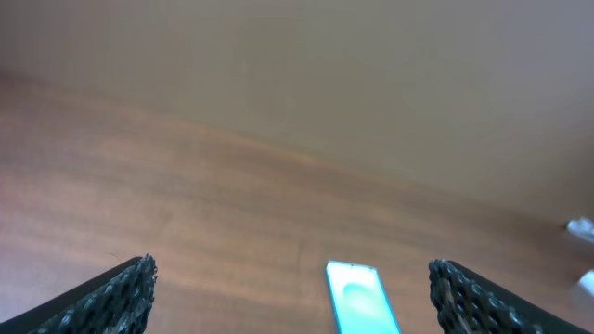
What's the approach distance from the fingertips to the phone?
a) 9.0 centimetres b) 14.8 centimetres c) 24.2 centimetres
b
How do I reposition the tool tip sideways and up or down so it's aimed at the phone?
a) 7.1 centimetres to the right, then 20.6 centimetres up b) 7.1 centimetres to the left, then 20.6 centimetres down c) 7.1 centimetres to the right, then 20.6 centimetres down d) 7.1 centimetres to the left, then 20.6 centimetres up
c
